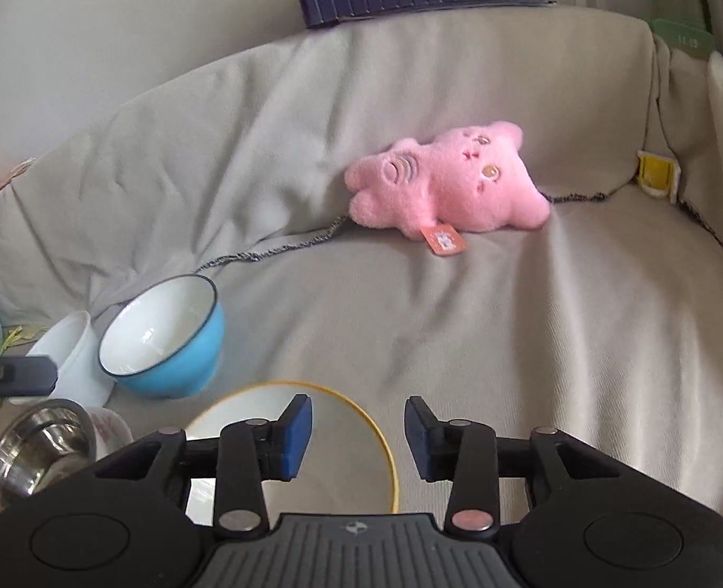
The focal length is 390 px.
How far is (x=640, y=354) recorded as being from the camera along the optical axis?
270 mm

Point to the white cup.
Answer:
(71,356)

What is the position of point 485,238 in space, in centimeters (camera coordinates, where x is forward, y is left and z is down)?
(44.3, -14.4, -6.5)

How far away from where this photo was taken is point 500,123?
464 millimetres

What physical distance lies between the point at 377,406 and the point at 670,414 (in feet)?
0.78

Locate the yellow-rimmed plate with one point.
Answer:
(350, 430)

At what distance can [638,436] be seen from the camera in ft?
0.72

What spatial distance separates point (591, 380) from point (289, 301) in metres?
0.31

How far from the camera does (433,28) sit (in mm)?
433

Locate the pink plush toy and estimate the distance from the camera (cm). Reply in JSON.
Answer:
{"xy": [446, 187], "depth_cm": 43.6}

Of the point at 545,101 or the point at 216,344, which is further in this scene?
the point at 545,101

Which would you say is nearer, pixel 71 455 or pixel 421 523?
pixel 421 523

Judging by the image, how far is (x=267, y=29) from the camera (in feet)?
1.96

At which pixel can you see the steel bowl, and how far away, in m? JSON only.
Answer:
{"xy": [34, 457], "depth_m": 0.261}

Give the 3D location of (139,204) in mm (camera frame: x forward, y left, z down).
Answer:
(513, 328, -136)

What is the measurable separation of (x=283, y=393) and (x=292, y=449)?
0.538 feet

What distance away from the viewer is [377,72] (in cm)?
45.9

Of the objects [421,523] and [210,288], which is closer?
[421,523]

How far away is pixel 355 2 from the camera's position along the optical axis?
1.285ft

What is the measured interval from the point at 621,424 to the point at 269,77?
524mm

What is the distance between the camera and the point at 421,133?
19.72 inches
